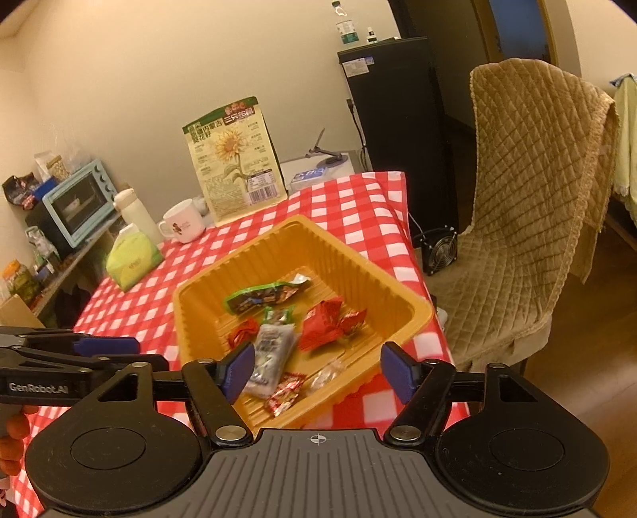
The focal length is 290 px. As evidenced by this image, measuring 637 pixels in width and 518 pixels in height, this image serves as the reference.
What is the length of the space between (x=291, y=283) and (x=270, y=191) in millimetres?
346

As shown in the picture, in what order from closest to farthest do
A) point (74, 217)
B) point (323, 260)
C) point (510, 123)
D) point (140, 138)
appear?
point (323, 260) → point (510, 123) → point (74, 217) → point (140, 138)

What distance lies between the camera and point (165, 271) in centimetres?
59.7

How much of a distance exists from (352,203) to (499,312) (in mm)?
440

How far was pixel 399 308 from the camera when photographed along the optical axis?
248mm

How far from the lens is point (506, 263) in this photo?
70.4cm

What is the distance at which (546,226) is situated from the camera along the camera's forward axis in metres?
0.503

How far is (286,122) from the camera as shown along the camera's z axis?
1.159 metres

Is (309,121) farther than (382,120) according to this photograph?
Yes

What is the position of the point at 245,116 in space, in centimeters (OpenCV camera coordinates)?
(-16.2, -35.6, 58.9)

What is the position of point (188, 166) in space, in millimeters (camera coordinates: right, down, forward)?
(-625, -528, 1286)

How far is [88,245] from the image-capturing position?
1034mm

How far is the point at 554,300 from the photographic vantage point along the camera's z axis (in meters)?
0.524

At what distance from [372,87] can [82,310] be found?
5.048 feet

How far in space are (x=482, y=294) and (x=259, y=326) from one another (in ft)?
1.905

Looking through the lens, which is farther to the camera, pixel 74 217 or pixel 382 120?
pixel 74 217

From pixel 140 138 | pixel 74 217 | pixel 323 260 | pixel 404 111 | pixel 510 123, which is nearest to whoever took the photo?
pixel 323 260

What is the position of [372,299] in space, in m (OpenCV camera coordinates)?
(0.053, 0.023, 0.286)

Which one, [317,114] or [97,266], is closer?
[317,114]

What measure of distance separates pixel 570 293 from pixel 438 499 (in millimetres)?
1450

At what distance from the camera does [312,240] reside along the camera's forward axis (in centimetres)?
38.3

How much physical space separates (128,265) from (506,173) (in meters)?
0.929

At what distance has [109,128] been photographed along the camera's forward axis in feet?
3.599
